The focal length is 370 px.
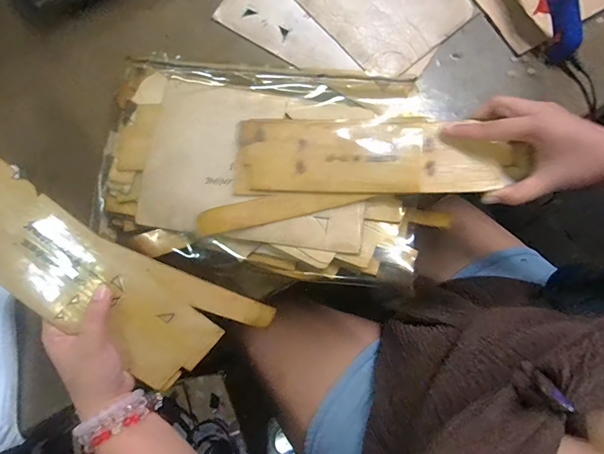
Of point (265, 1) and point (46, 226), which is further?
point (265, 1)

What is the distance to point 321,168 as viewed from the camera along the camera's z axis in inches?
14.70

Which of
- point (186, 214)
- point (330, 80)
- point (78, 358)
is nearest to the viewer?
point (78, 358)

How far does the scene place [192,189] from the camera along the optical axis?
1.247 ft

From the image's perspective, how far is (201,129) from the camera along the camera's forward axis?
389 mm

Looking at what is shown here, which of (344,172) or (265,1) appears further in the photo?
(265,1)

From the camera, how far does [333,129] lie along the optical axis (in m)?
0.389

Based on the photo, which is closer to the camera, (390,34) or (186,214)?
(186,214)

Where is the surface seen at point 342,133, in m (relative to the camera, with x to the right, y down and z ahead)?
(0.042, -0.096, 0.385)

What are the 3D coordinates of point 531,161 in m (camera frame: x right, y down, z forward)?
(0.207, -0.059, 0.335)

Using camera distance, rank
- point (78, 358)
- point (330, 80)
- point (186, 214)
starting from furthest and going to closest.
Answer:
point (330, 80), point (186, 214), point (78, 358)

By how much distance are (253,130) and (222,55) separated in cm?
11.2

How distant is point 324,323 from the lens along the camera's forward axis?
1.692 feet

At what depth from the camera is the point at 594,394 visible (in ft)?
0.644

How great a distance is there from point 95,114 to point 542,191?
19.80 inches

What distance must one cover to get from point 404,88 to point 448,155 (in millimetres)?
100

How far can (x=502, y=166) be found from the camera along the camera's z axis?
0.349 meters

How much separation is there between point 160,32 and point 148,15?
1.37 inches

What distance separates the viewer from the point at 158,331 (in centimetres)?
35.2

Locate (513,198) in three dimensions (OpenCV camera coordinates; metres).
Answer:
(0.190, -0.025, 0.335)

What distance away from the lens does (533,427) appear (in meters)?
0.200

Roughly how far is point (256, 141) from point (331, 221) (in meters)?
0.114

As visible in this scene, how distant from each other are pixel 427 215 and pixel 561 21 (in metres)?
0.258
